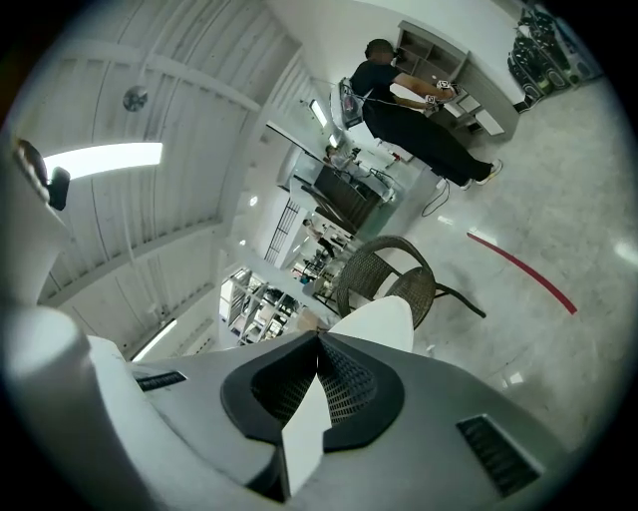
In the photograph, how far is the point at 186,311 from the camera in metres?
2.314

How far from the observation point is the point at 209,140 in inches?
50.44

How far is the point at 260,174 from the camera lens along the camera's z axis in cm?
634.1

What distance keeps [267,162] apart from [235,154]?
209.17 inches

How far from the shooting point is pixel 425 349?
0.654m

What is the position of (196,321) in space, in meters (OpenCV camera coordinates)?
(-3.290, 1.795, 3.167)

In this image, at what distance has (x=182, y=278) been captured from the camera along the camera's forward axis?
210.7cm

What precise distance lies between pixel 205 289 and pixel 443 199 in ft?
14.296

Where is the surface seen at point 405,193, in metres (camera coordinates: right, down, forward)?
(1.092, -0.790, 1.704)

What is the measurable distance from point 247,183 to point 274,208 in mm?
1779

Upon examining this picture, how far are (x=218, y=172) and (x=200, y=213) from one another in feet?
2.149

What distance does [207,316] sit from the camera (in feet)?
12.043

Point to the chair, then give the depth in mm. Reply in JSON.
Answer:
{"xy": [365, 273], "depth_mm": 827}

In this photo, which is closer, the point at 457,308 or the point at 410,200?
the point at 457,308

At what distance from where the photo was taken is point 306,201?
3933mm

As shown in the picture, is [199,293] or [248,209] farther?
[248,209]

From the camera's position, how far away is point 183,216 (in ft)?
5.195
